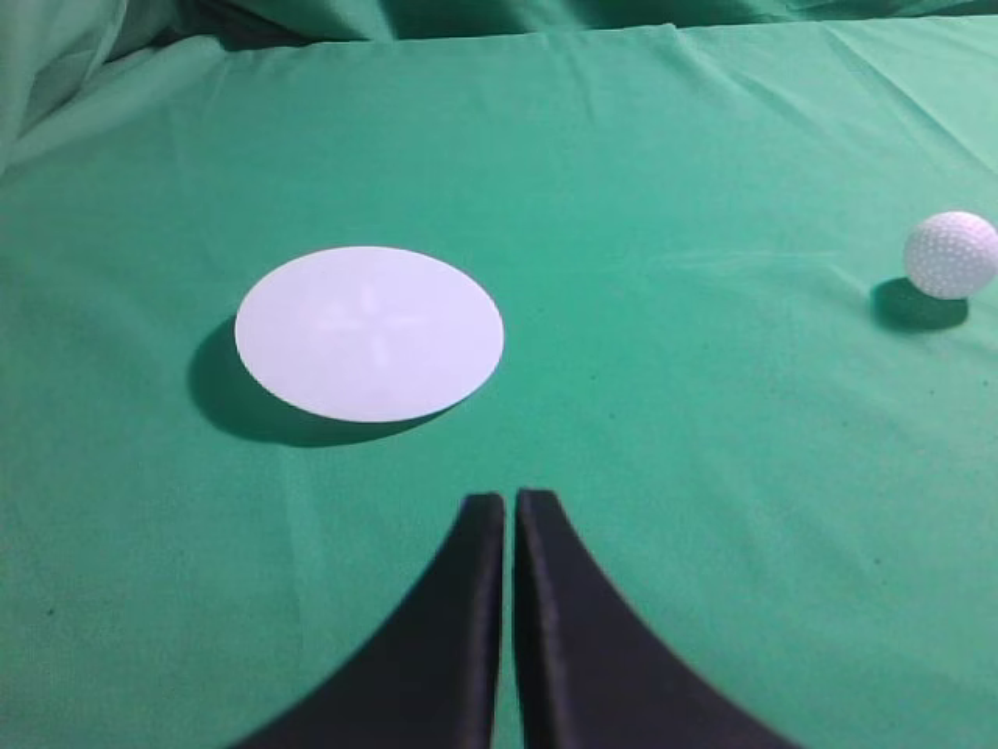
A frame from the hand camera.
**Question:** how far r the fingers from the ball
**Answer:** 12.2 inches

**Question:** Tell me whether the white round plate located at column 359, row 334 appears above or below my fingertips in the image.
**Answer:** Above

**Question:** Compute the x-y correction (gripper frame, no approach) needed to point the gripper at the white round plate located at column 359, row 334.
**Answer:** Left 2.6 inches / down 1.8 inches

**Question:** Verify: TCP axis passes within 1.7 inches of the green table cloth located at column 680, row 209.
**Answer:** No

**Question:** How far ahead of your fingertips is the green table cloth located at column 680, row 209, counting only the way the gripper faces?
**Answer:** 13.2 inches

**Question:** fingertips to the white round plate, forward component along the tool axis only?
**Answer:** 8.7 inches

